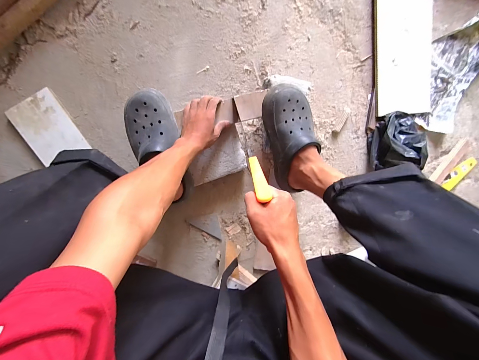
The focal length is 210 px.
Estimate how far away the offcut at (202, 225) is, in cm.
66.1
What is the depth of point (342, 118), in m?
0.632
